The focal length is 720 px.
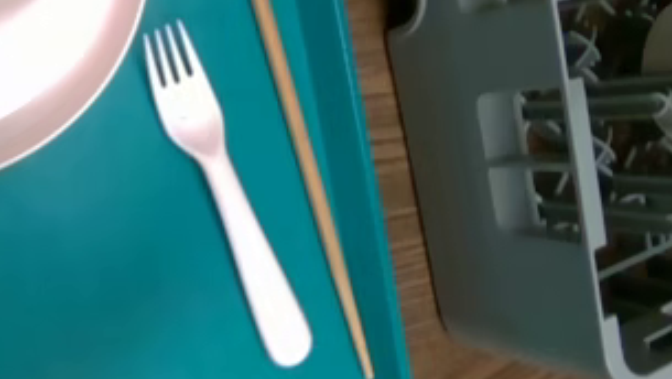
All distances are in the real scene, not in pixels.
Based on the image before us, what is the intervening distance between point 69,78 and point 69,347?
108 mm

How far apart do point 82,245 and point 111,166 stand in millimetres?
34

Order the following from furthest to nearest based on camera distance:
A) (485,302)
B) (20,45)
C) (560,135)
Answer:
(485,302), (560,135), (20,45)

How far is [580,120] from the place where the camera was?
270mm

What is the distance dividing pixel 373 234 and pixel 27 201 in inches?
5.96

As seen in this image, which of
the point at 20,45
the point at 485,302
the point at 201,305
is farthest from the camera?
the point at 485,302

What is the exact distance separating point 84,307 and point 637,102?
0.277m

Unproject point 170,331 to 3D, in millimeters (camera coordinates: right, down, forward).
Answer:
(-71, 61, 304)

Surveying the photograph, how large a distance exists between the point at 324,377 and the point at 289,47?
15.5 centimetres

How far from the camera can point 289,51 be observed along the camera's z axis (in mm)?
320

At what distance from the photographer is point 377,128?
0.350 metres

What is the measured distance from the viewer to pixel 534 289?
310 millimetres

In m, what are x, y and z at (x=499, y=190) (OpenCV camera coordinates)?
(0.070, 0.000, 0.314)

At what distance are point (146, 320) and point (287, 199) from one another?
8.1 cm

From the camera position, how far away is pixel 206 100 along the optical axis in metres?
0.298

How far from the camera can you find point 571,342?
0.985ft

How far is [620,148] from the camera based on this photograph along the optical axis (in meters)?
0.403

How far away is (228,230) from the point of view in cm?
30.6

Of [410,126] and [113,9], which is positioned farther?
[410,126]

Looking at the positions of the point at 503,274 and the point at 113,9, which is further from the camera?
the point at 503,274

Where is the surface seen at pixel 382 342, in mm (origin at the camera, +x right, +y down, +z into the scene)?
(22, 73, 346)

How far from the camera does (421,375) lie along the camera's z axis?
0.374 metres

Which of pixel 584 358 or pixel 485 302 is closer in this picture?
pixel 584 358
